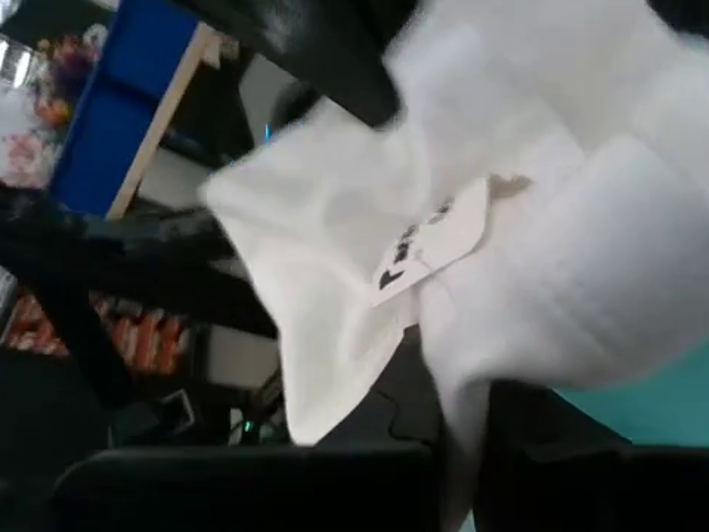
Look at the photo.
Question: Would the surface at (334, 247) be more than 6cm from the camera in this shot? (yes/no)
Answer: yes

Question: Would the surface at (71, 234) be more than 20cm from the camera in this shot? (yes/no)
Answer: yes

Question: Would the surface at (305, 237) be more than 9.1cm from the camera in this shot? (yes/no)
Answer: yes

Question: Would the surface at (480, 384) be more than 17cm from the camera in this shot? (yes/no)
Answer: no

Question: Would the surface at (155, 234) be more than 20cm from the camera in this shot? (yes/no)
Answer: yes

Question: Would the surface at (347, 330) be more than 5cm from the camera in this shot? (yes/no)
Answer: yes

